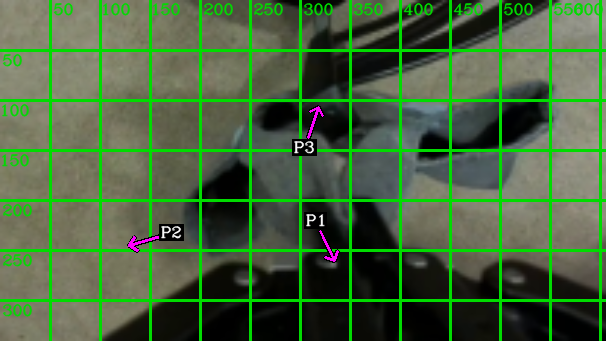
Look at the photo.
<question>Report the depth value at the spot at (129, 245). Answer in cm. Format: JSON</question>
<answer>{"result_cm": 128.0}</answer>
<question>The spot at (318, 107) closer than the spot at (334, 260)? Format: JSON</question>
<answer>{"result": false}</answer>
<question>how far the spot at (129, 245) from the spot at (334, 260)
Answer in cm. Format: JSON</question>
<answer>{"result_cm": 122.7}</answer>
